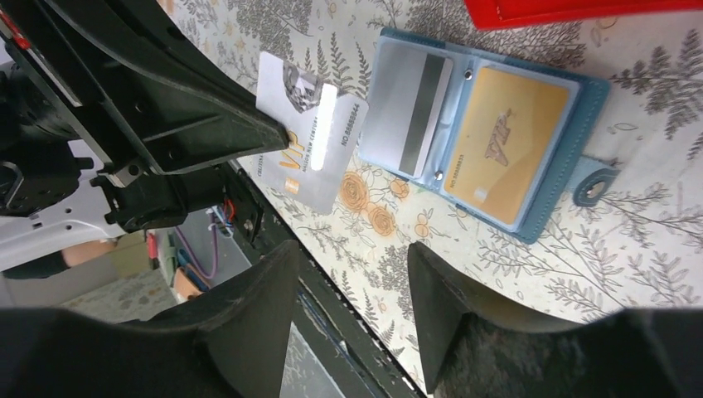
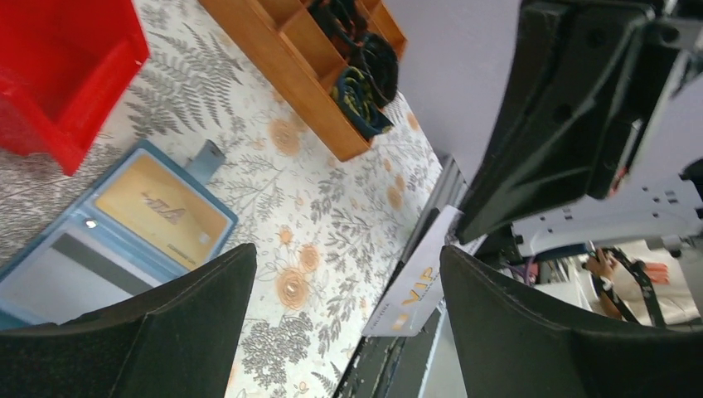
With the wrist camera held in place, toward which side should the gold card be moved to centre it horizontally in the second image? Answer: Right.
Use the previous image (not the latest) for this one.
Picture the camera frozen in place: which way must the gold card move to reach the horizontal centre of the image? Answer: Left.
